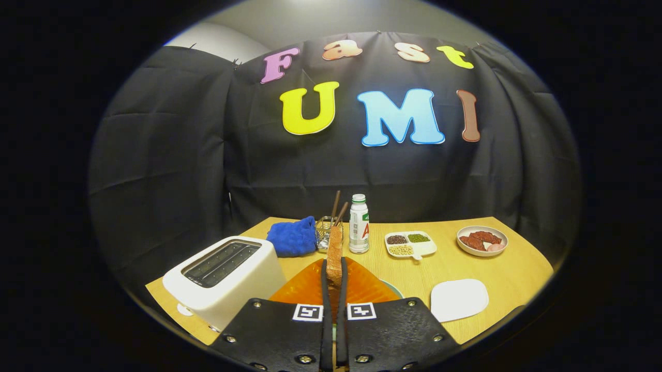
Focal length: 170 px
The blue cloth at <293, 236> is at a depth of 19.7 in.
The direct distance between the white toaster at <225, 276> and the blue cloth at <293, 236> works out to 13.3 in.
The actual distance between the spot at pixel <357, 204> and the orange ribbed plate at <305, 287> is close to 15.4 in.
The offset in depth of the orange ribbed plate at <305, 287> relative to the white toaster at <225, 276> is -2.8 in.
